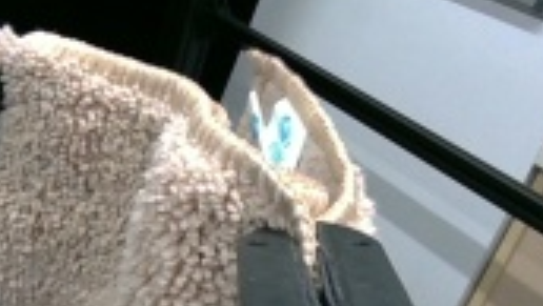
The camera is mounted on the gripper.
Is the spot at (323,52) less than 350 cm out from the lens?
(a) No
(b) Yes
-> (b) Yes
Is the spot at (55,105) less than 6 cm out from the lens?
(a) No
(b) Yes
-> (a) No
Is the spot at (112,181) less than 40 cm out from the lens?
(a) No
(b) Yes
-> (b) Yes
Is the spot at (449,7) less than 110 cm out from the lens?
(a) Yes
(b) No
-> (b) No
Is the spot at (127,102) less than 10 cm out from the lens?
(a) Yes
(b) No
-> (b) No
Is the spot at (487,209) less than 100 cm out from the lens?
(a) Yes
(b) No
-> (b) No
